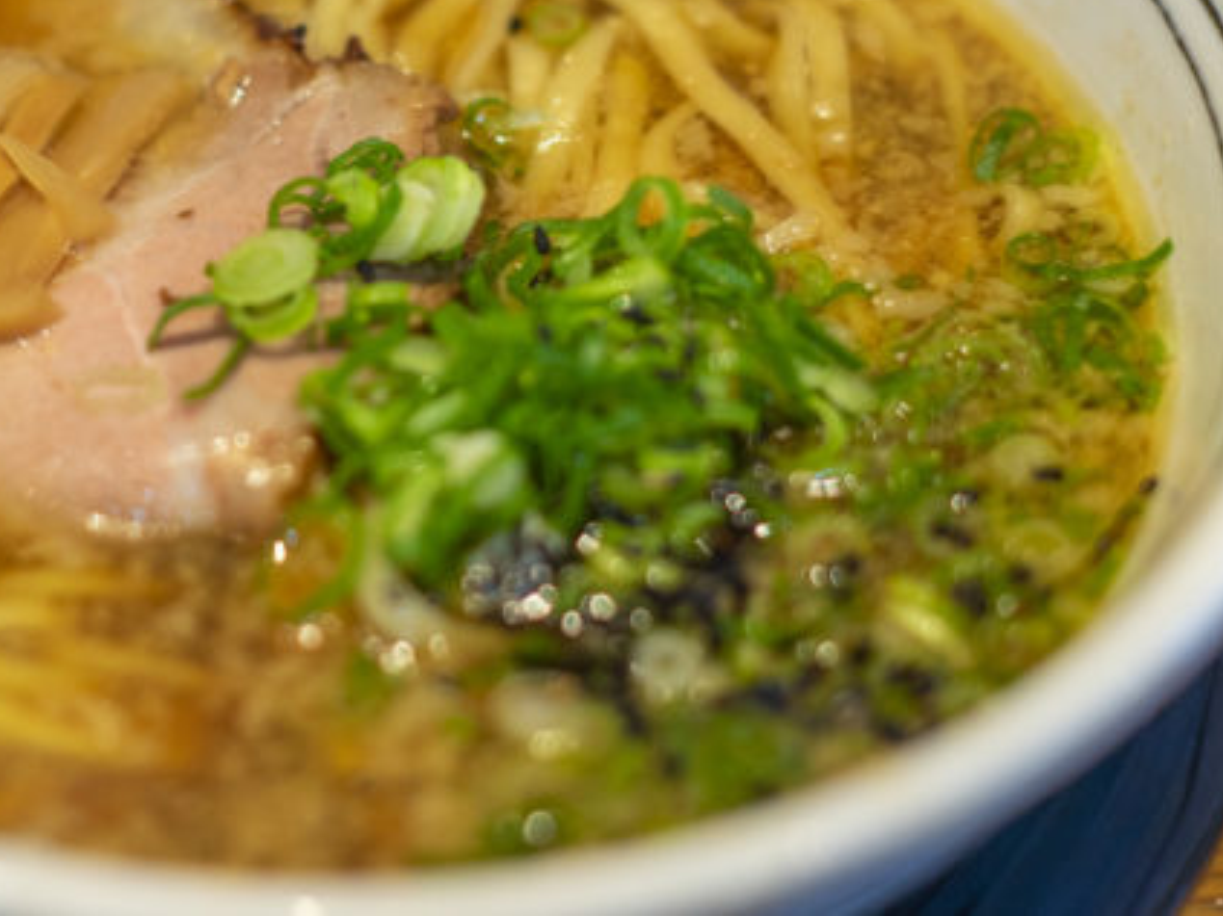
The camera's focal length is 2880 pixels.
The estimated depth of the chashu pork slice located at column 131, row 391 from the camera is 28.5 centimetres.
